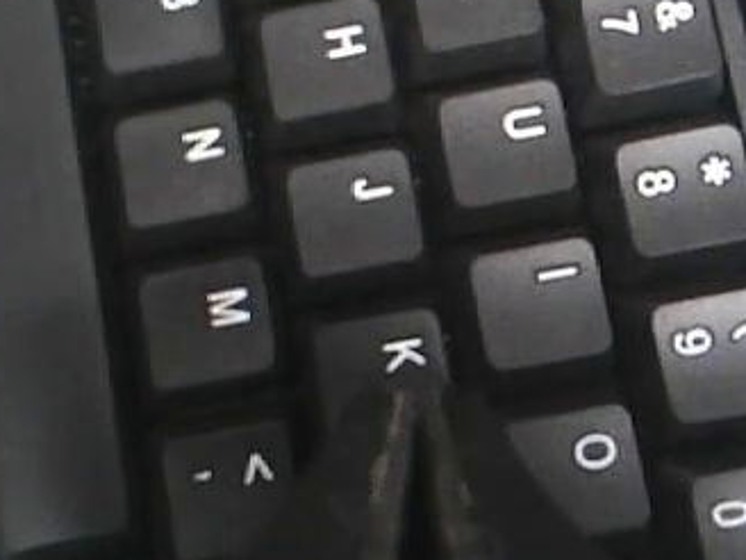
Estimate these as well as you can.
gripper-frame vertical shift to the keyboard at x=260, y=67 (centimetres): 4.3 up
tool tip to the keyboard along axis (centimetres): 3.0
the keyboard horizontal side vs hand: left
